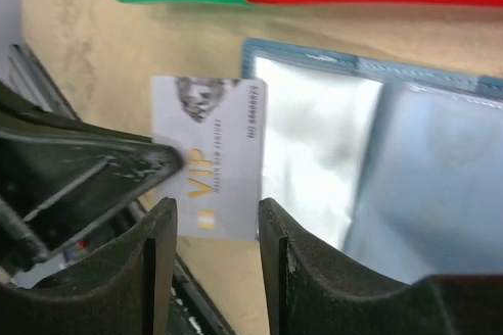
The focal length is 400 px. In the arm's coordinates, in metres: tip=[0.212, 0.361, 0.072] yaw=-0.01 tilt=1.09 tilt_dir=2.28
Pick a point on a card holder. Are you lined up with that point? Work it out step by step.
Card holder: pixel (442, 192)
Going straight down, the gripper lands at: (307, 187)
Gap right in the image ≈ 0.059 m
Gap up in the image ≈ 0.009 m
Image right, in the arm's axes = (cos(yaw), sin(yaw)) = (cos(-0.01), sin(-0.01)) = (1.000, -0.010)
Image up, in the arm's axes = (-sin(yaw), cos(yaw)) = (0.010, 1.000)
Move = gap right · image right + gap up · image up = 0.059 · (1.000, -0.010) + 0.009 · (0.010, 1.000) = (0.059, 0.008) m
Target = tip + move = (0.212, 0.361) + (0.059, 0.008) = (0.271, 0.369) m
Distance to move = √(0.059² + 0.008²) = 0.060 m
Lined up (within 0.02 m)? 0.060 ≥ 0.02, so no
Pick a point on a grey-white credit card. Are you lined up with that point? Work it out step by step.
Grey-white credit card: pixel (210, 117)
Going straight down, the gripper lands at: (307, 187)
Gap right in the image ≈ -0.038 m
Gap up in the image ≈ 0.031 m
Image right, in the arm's axes = (cos(yaw), sin(yaw)) = (cos(-0.01), sin(-0.01)) = (1.000, -0.010)
Image up, in the arm's axes = (-sin(yaw), cos(yaw)) = (0.010, 1.000)
Move = gap right · image right + gap up · image up = -0.038 · (1.000, -0.010) + 0.031 · (0.010, 1.000) = (-0.038, 0.031) m
Target = tip + move = (0.212, 0.361) + (-0.038, 0.031) = (0.174, 0.392) m
Distance to move = √((-0.038)² + 0.031²) = 0.049 m
Lined up (within 0.02 m)? 0.049 ≥ 0.02, so no
